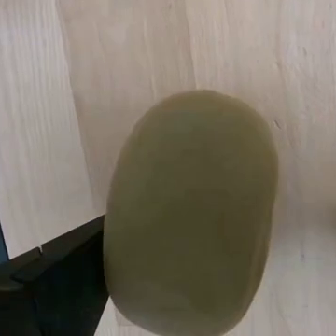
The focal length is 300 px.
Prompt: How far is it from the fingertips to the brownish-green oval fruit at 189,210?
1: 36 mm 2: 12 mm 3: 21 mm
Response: 1

